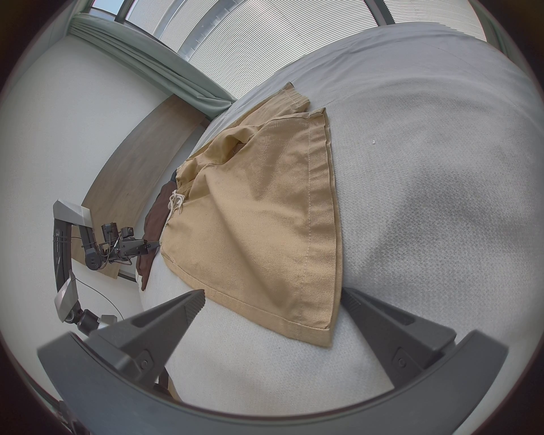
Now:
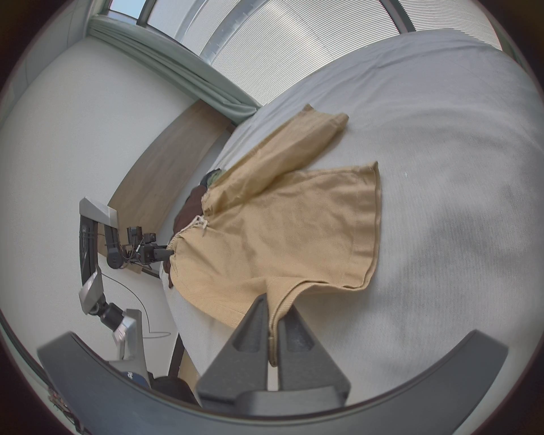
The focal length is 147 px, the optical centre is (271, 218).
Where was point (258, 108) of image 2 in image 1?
[233, 102]
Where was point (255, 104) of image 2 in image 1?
[230, 98]
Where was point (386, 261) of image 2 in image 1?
[352, 243]
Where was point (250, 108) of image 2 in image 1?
[224, 102]
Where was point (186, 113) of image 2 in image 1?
[159, 108]
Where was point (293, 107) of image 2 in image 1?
[264, 96]
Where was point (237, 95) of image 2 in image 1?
[212, 88]
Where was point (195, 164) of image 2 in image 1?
[168, 161]
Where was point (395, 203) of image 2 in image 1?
[361, 173]
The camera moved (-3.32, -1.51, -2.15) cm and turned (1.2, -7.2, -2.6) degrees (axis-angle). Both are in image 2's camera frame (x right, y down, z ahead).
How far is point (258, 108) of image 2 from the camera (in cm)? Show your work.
Same point in image 1: (233, 102)
Lens distortion: too large to triangulate
Estimated depth ≈ 110.6 cm
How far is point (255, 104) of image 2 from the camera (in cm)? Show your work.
Same point in image 1: (230, 98)
Lens distortion: too large to triangulate
Estimated depth ≈ 108.2 cm
